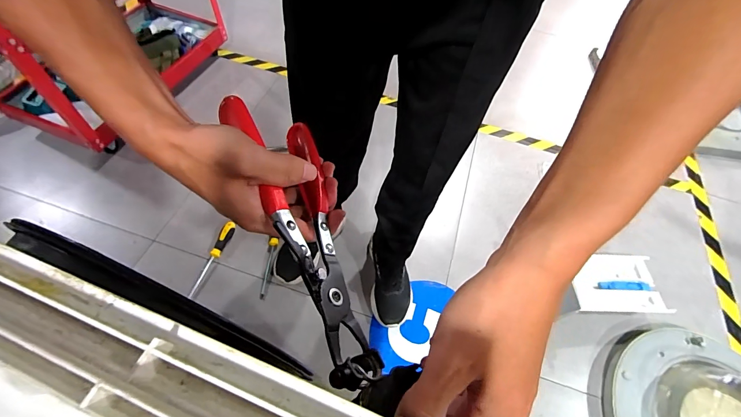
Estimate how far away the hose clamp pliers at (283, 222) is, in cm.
24.3
